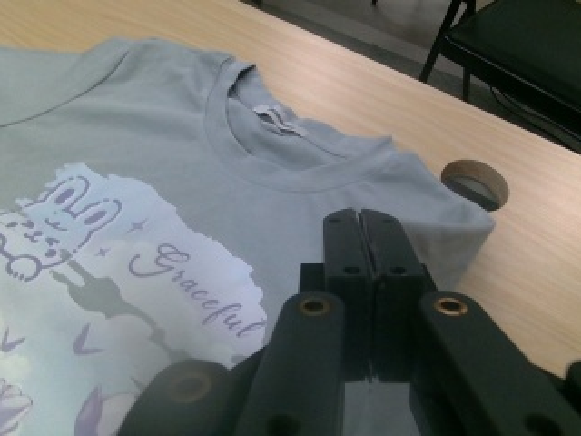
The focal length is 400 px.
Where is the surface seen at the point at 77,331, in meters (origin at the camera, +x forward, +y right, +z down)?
(0.211, -0.109, 0.058)

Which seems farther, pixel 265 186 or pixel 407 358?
pixel 265 186

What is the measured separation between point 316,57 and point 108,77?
18.1 centimetres

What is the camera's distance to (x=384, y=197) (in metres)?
0.27

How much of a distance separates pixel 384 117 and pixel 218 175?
0.467ft

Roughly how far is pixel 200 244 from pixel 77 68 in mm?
219

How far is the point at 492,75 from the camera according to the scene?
80.3 cm

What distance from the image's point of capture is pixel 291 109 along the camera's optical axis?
32.0 cm

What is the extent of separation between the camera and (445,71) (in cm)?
141.0

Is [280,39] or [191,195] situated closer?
[191,195]

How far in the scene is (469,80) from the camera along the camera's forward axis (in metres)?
1.22

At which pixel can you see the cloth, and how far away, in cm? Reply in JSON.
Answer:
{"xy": [120, 182], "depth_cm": 27.8}

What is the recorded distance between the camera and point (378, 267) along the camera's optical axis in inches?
3.23

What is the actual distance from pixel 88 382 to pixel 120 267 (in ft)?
0.20

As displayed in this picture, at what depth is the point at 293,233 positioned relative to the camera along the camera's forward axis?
0.823 feet

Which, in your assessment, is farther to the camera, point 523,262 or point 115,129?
point 115,129

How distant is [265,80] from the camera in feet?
1.13

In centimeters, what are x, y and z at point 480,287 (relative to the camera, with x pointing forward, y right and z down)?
(22.9, 11.5, 4.2)
